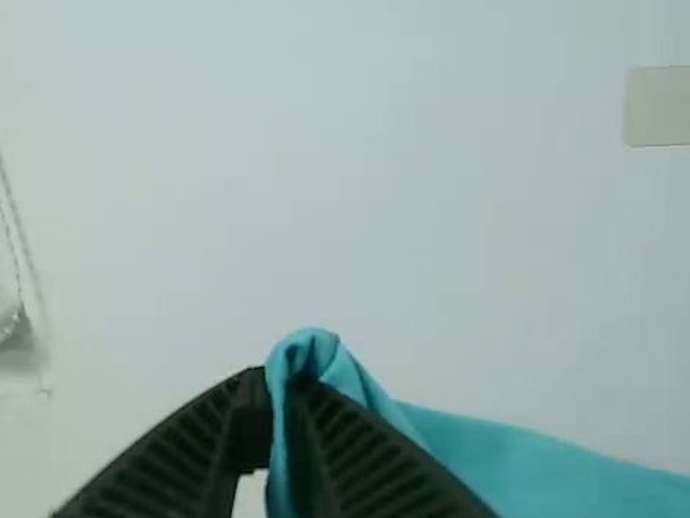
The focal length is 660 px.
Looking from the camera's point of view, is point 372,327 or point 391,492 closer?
point 391,492

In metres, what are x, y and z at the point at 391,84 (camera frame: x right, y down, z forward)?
(0.036, -0.138, 0.529)

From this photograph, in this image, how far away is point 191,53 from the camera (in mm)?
527

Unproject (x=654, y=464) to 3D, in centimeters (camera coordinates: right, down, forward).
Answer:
(26.3, 17.5, 57.6)

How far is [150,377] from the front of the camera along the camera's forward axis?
1.920 feet

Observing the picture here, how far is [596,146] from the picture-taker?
53.2 centimetres

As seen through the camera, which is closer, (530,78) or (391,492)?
(391,492)

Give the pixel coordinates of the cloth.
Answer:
[351,376]

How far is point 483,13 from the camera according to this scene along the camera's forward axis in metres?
0.517

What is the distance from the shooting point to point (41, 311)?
1.887 feet

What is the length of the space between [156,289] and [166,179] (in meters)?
0.096

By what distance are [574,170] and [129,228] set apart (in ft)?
1.206

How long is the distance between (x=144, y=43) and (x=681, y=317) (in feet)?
1.594

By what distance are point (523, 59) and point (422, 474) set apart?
0.480 m

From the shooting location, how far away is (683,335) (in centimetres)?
55.5

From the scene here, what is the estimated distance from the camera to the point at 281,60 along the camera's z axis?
527 millimetres

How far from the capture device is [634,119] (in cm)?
52.7
